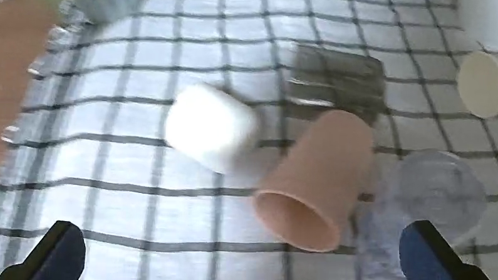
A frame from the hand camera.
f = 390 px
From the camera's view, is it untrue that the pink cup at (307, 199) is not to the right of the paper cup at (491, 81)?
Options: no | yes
no

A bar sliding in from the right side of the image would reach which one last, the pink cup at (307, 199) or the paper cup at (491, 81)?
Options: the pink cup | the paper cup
the pink cup

